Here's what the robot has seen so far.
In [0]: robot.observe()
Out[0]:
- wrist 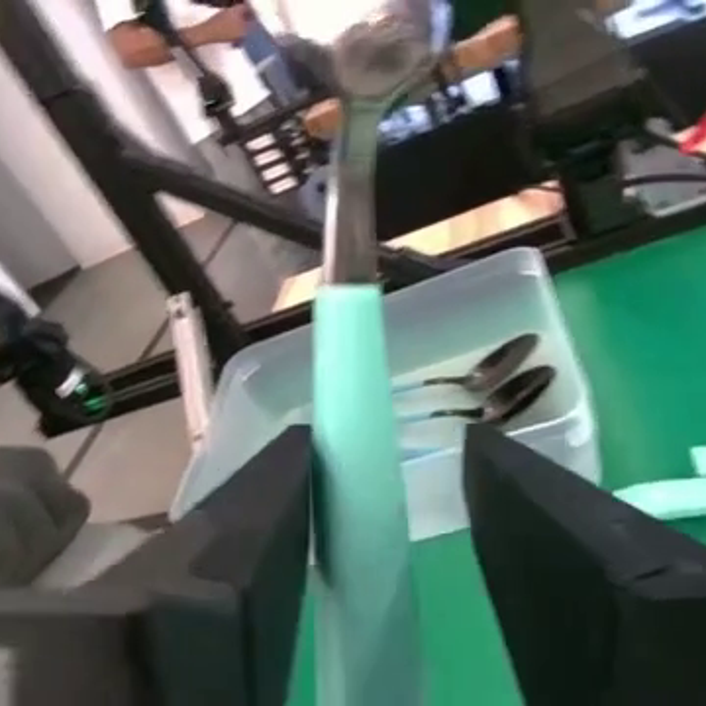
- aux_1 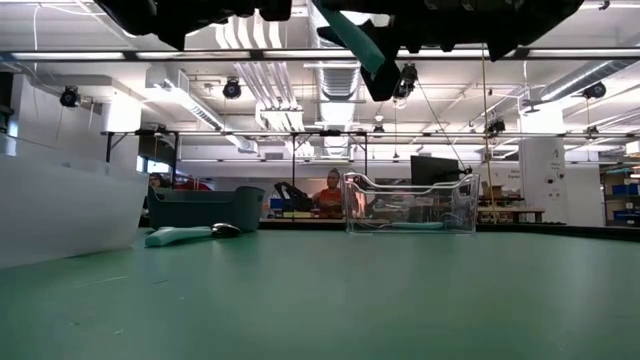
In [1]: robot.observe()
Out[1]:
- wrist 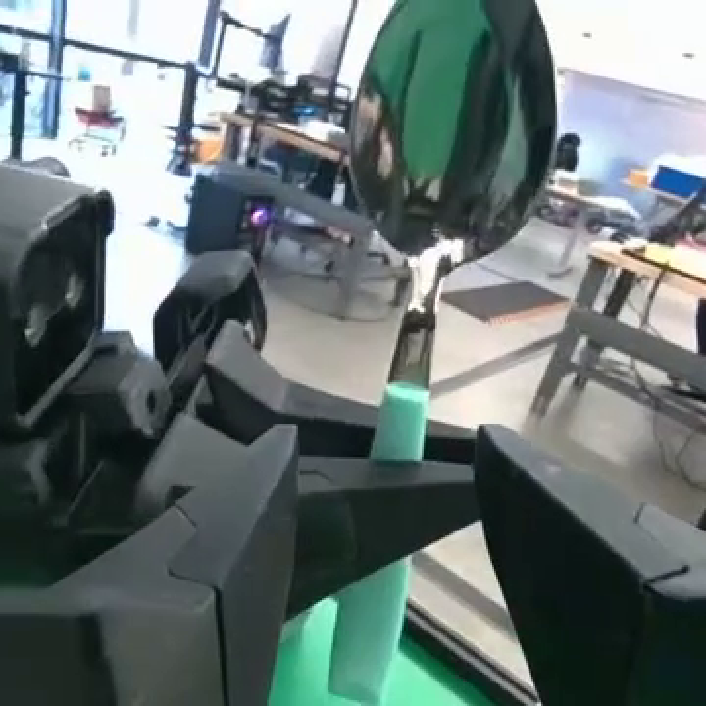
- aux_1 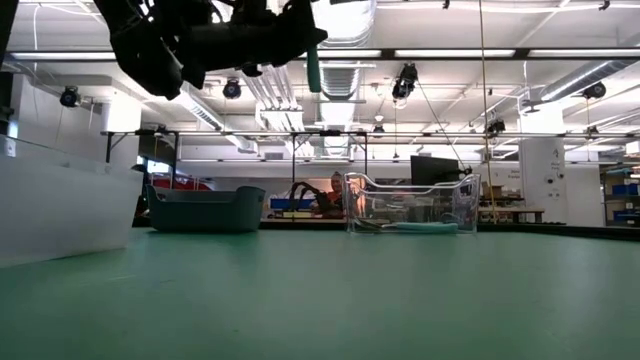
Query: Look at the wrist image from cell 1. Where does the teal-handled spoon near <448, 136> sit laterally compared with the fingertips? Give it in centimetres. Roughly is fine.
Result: 1 cm right.
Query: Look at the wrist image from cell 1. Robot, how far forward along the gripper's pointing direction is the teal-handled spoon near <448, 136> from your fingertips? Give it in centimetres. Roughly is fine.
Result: 4 cm.
